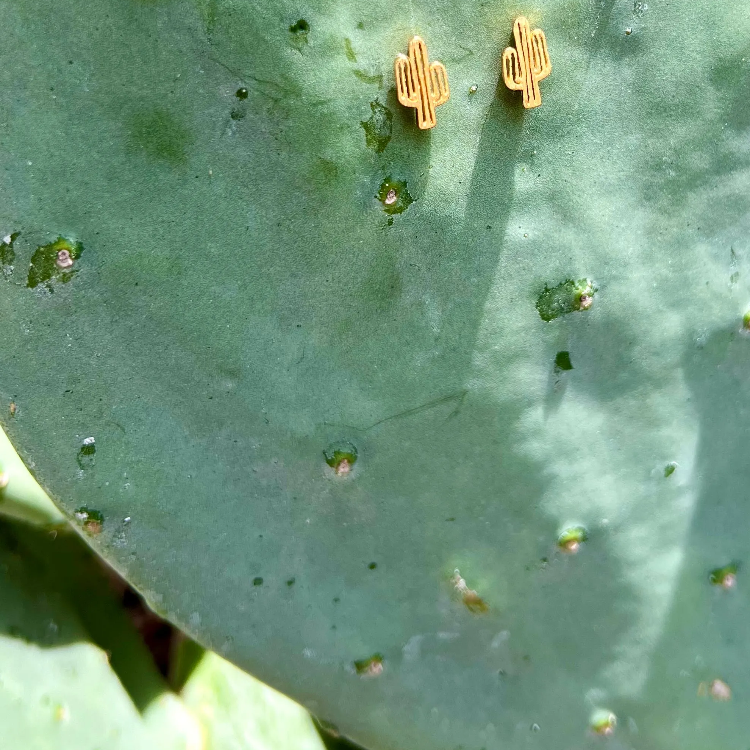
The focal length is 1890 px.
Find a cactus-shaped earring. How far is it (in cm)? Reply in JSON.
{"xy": [421, 82], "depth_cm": 22.6}
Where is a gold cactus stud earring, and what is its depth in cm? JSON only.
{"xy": [527, 63], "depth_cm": 23.1}
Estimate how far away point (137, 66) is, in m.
0.220
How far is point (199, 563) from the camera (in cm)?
25.1
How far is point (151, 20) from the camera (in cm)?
21.8
